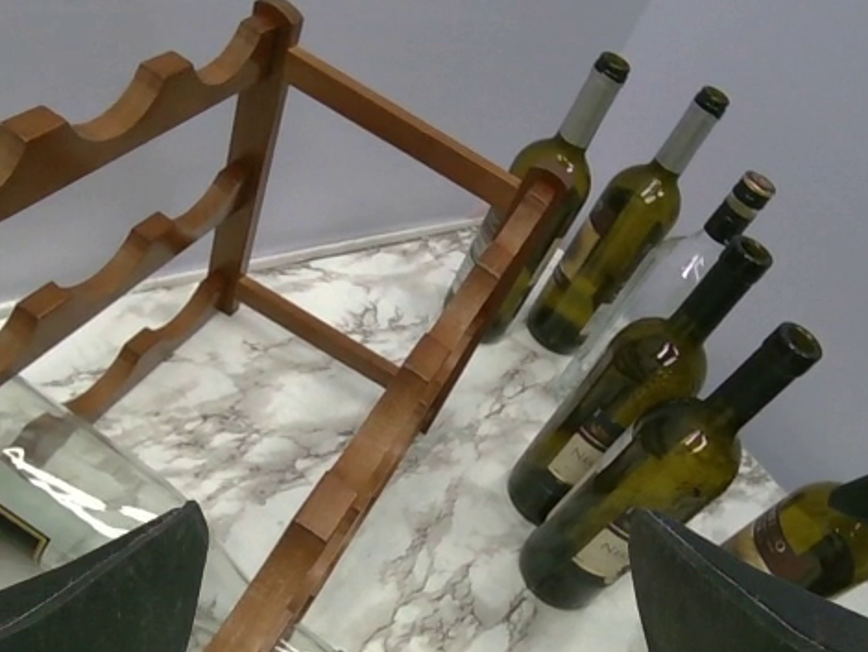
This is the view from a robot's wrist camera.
Q1. If you listed the objects in the order a Hebrew reader scans a line, which comes first, the green wine bottle @ [802, 542] or the labelled bottle @ [651, 366]?
A1. The green wine bottle

Q2. Which way, left or right in the camera's view, would the labelled bottle @ [651, 366] move if kicked on the side turned away from the green wine bottle @ [802, 542]?
A2. Right

Q3. Of the two sideways gaps around the wine rack @ [34, 154], is the gap to the left border the larger one?
A3. No

Q4. In OpenGL-style texture coordinates with v = 0 at the bottom of the image, which has the greater v, the green wine bottle @ [802, 542] or the labelled bottle @ [651, 366]?
A4. The labelled bottle

